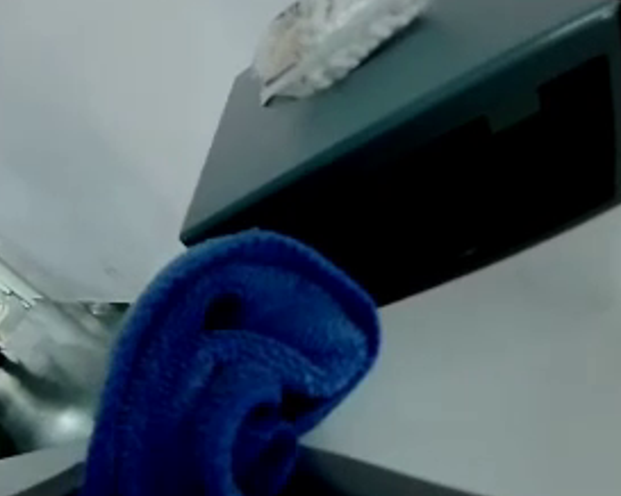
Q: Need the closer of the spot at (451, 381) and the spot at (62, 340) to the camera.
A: The spot at (451, 381).
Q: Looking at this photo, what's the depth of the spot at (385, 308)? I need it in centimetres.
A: 13.7 cm.
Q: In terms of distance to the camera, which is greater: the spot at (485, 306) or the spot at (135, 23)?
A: The spot at (135, 23).
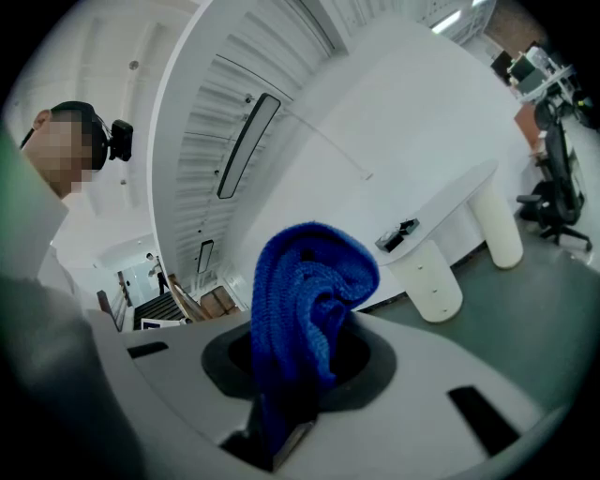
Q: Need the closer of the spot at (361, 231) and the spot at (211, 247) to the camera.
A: The spot at (361, 231).
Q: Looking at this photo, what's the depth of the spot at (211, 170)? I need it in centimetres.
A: 144.0 cm.
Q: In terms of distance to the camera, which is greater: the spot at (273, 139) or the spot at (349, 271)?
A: The spot at (273, 139).
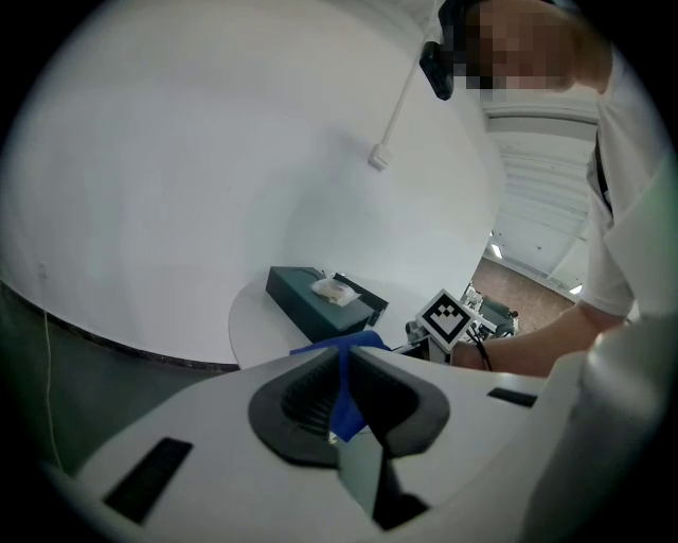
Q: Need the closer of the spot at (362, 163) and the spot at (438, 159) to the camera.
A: The spot at (362, 163).
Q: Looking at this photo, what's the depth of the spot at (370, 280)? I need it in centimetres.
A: 85.8 cm.
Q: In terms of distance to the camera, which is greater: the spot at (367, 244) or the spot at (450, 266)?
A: The spot at (450, 266).
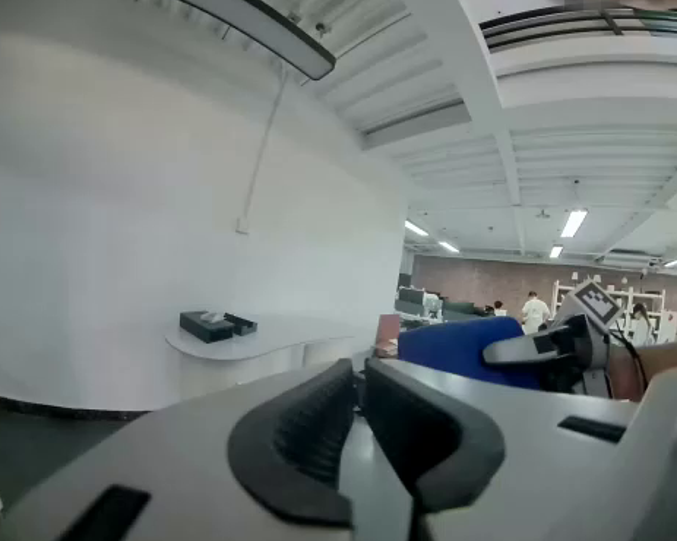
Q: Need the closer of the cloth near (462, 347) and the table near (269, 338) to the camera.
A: The cloth.
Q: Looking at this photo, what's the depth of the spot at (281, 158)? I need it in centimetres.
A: 146.4 cm.
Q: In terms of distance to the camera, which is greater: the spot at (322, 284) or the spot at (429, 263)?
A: The spot at (429, 263).
